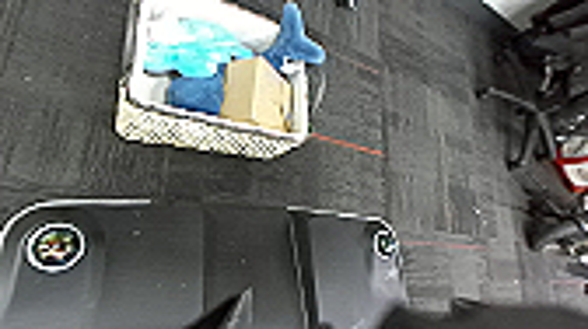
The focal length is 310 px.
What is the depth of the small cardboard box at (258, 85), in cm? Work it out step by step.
Physical size ≈ 13.8 cm
Endpoints: (254, 125), (261, 58)
Size in pixels = √((261 - 254)² + (125 - 58)²) = 67 px
Depth = focal length × physical size / size in pixels = 310 × 13.8 / 67 = 63.9 cm
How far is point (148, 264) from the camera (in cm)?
41.3
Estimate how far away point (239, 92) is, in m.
0.646
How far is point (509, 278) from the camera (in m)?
1.409
